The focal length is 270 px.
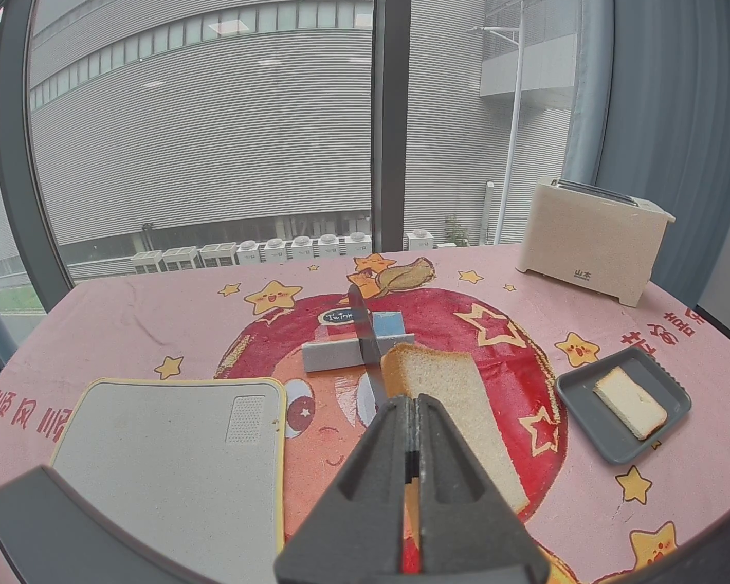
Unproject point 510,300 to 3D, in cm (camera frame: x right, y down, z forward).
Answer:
(21.6, 1.6, 36.9)

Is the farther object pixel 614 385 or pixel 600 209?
pixel 600 209

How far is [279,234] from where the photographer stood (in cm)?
81.2

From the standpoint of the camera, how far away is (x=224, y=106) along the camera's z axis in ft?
1.958

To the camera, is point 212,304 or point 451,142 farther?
point 451,142

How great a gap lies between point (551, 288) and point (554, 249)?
67 millimetres

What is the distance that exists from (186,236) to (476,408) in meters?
0.941

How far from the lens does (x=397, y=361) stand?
0.099 metres

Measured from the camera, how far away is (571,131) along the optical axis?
0.607 metres

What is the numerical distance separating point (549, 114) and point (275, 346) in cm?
98.7

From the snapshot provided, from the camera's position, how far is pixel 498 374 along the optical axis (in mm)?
260

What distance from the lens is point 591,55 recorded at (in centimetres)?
42.4

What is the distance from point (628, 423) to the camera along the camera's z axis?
16.9cm

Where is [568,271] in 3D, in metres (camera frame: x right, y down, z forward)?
(0.335, -0.029, 0.373)

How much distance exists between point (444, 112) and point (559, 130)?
16.54 inches

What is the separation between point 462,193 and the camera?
78.0 cm

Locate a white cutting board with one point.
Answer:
(168,465)
